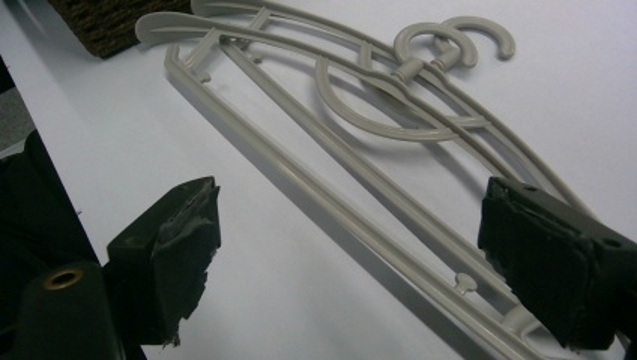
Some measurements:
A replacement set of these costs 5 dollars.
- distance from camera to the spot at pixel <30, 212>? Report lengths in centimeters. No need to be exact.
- 31 centimetres
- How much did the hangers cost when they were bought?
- I can't tell what they cost from the photo.
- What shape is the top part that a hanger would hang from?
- It is a curved, open hook.
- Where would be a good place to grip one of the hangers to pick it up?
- By its hook
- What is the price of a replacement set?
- A replacement set costs 5 dollars.
